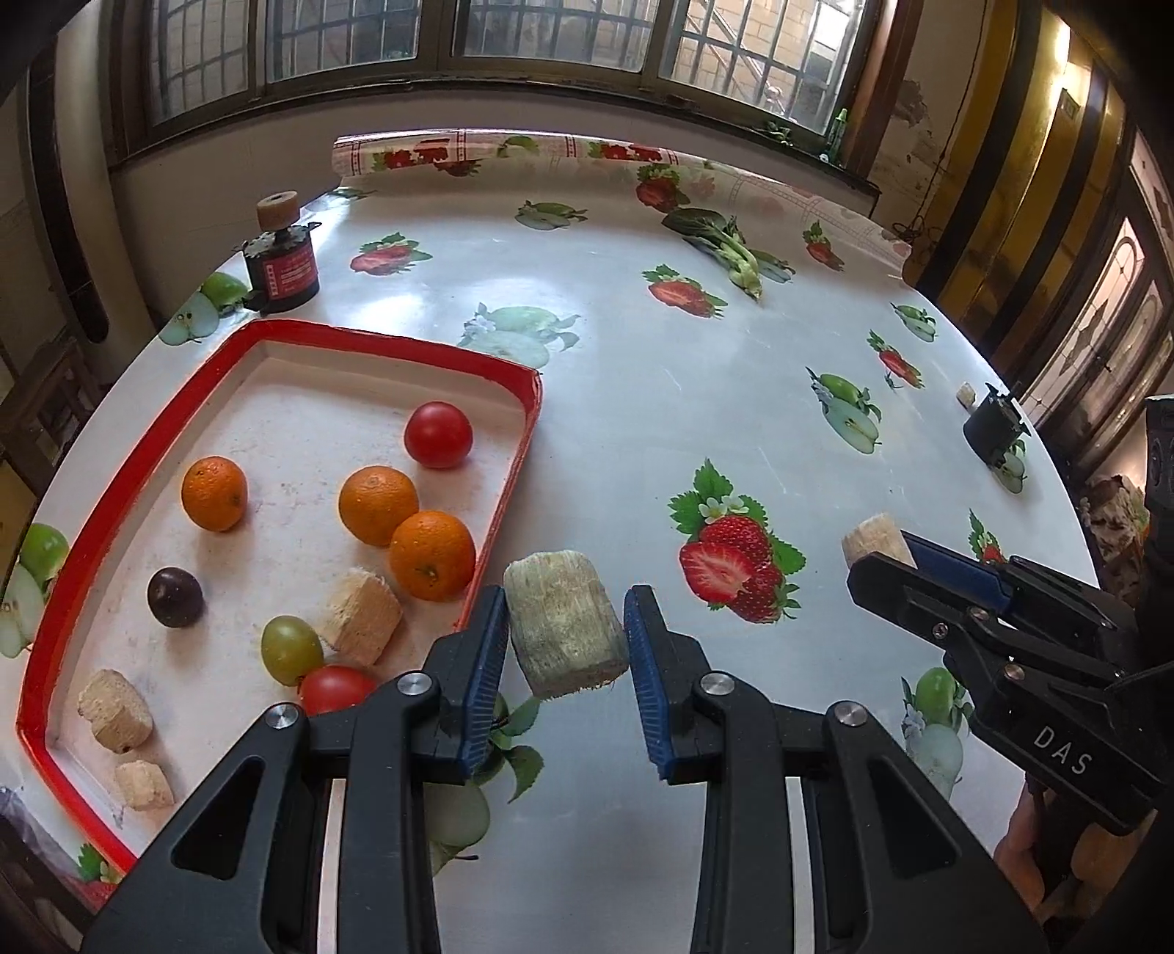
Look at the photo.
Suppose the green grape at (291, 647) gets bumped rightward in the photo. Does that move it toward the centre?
yes
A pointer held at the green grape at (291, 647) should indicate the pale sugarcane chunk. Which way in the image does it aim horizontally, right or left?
right
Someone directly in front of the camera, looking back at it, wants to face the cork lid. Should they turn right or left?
right
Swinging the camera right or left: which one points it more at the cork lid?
left
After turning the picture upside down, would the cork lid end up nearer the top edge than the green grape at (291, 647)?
no
